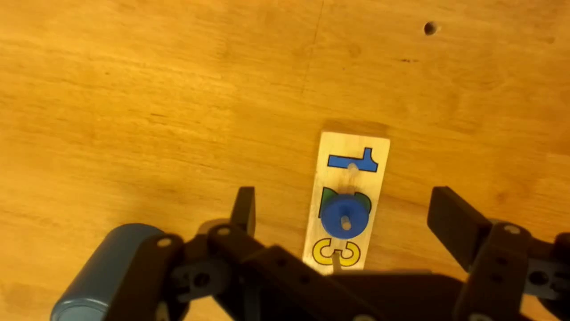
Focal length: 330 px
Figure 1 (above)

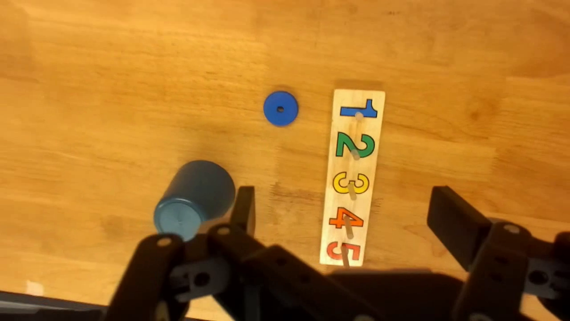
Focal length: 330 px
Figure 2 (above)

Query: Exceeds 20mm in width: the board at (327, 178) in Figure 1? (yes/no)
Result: Yes.
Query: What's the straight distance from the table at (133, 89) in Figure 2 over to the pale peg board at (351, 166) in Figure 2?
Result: Somewhere around 265mm.
